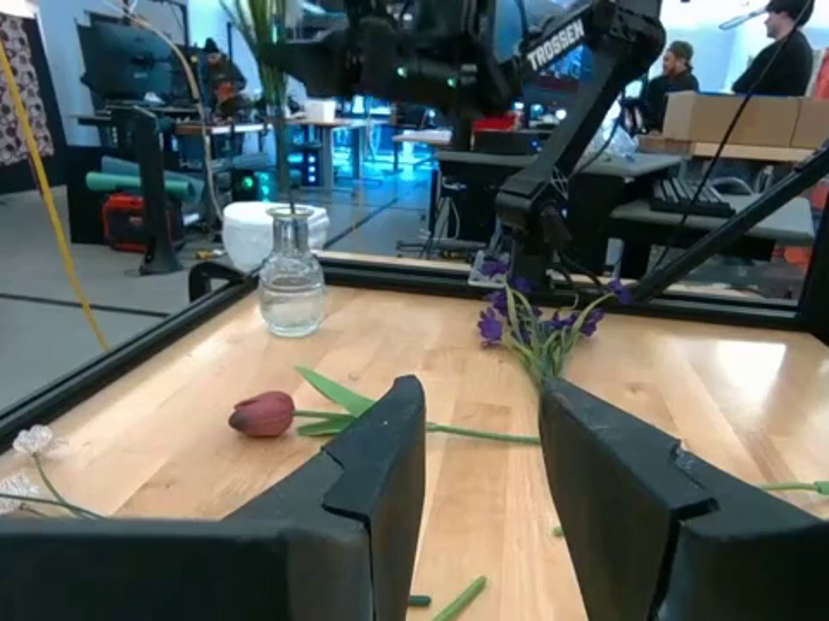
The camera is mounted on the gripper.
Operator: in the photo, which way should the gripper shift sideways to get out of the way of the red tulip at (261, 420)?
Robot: right
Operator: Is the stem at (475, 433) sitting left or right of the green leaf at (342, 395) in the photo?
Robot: right
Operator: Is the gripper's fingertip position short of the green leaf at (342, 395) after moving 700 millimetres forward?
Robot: no
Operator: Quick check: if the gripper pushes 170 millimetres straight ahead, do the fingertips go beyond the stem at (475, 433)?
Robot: no
